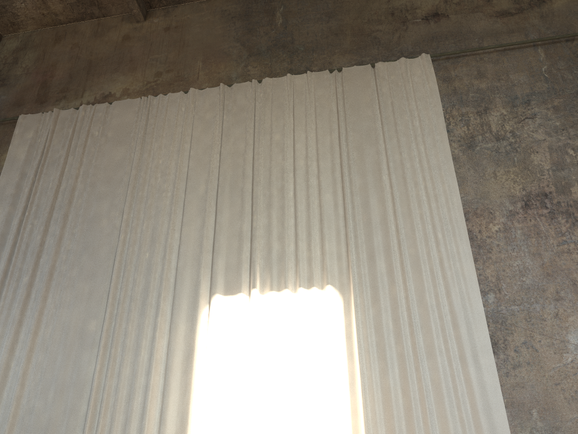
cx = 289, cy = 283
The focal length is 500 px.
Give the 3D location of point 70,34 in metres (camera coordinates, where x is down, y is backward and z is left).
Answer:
(-5.40, -10.76, 4.74)

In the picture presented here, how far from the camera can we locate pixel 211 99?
8820mm

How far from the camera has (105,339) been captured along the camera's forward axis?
22.6 ft

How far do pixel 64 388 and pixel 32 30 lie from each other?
28.7ft

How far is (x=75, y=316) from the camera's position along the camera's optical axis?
23.6ft

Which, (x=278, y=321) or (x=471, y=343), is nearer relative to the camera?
(x=471, y=343)

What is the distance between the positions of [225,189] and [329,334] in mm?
2971

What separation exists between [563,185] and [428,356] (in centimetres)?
329

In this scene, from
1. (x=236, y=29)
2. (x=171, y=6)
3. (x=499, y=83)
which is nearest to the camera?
(x=499, y=83)

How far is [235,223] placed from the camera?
7.49 metres

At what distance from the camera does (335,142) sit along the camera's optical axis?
7873 millimetres

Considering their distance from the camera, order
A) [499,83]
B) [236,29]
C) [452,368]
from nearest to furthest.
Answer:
[452,368] → [499,83] → [236,29]

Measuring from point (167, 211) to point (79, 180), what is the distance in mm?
1876

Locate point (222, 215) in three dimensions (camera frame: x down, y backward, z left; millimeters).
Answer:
(-1043, -7553, 1010)

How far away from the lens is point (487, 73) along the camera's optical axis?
8.21m

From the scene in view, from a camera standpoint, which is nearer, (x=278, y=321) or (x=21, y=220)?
(x=278, y=321)

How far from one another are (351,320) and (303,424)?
1.47 meters

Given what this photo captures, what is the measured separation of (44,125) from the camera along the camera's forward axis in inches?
364

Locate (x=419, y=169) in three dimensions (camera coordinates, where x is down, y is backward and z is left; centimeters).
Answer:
(-170, -738, -194)

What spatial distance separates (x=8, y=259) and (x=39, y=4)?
20.4 feet

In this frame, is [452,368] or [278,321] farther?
[278,321]

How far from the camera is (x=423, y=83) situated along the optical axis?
8127mm

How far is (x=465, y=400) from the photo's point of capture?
576 cm
